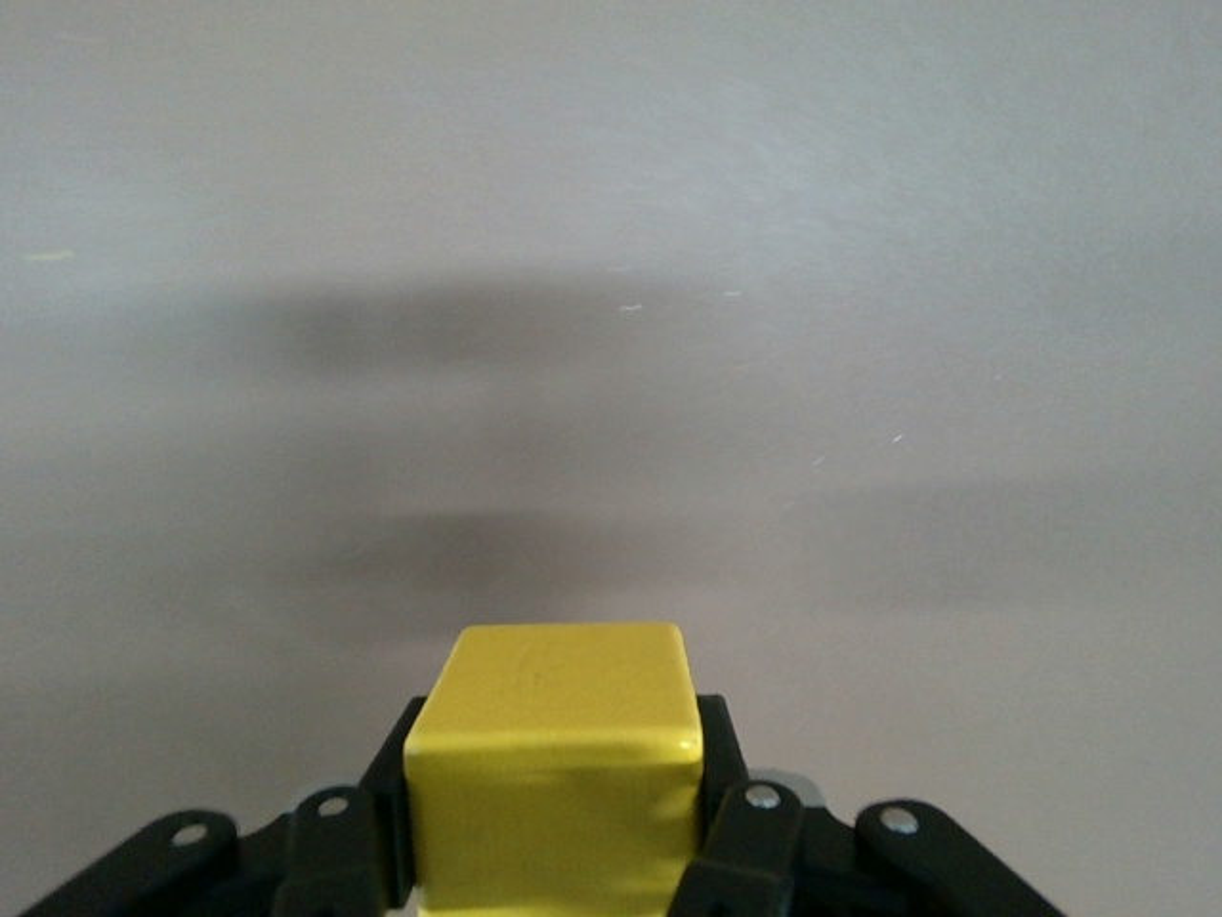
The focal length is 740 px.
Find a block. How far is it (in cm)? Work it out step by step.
Pixel: (554, 749)
Opposite edges: (405, 769), (701, 769)
Size in the image = 701 - 405 = 296 px
True size: about 4.7 cm
Distance from the camera = focal length * true size / size in the image = 740 * 4.7 / 296 = 11.8 cm
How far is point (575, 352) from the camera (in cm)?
26.9
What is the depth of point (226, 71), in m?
0.24
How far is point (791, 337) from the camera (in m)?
0.27
